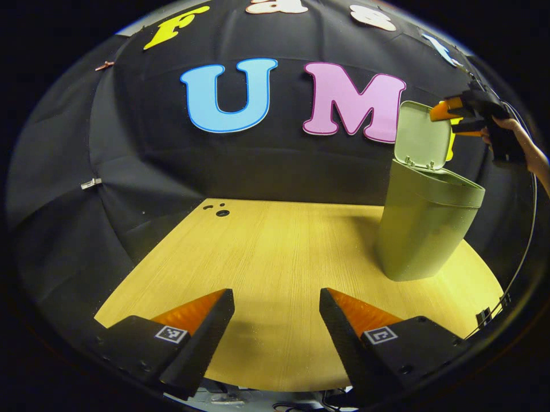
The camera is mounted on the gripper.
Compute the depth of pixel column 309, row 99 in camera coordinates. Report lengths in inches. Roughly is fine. 19 inches.
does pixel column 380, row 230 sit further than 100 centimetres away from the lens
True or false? False.
